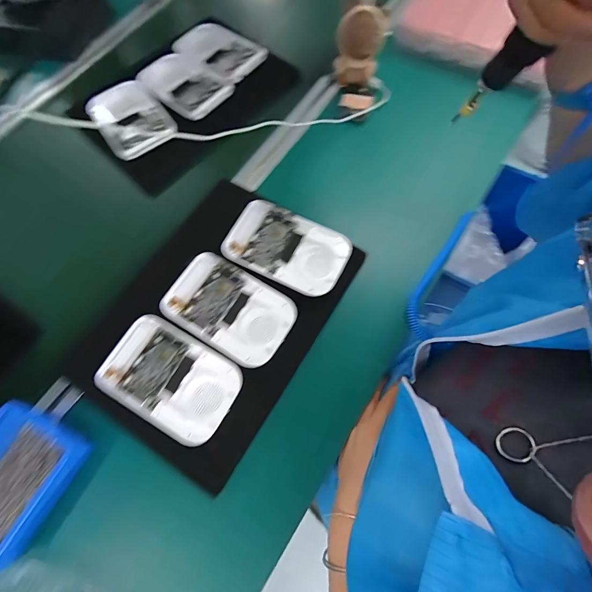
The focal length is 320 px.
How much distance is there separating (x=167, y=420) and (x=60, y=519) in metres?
0.148

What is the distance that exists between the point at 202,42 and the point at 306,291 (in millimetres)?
519

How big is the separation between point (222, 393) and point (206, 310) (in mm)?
107

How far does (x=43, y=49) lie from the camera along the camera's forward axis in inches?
24.12

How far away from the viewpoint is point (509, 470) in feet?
0.629

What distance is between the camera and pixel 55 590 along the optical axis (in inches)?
12.93

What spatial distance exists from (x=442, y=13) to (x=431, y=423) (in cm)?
90.5

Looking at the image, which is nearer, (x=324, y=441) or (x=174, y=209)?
(x=324, y=441)

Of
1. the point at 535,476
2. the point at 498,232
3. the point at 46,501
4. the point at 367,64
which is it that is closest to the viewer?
the point at 535,476

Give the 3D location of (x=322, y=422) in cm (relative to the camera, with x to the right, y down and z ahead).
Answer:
(3.6, 17.0, 43.8)

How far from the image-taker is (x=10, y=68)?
2.008ft

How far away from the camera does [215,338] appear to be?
0.398 m

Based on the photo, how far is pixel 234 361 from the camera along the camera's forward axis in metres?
0.385

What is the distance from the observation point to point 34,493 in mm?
345

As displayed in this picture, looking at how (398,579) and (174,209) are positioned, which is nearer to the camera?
(398,579)

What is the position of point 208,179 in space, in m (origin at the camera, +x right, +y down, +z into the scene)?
(-0.180, -0.239, 0.668)

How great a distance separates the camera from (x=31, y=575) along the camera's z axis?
0.324 m

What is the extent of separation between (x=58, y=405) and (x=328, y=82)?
629 millimetres

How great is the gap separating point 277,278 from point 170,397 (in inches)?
7.57

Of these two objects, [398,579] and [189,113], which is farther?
[189,113]

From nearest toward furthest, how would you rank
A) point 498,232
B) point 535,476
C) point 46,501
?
point 535,476 → point 46,501 → point 498,232

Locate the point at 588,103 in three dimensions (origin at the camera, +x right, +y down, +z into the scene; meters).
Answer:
(0.233, -0.153, 0.258)

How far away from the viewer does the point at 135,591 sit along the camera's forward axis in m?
0.348
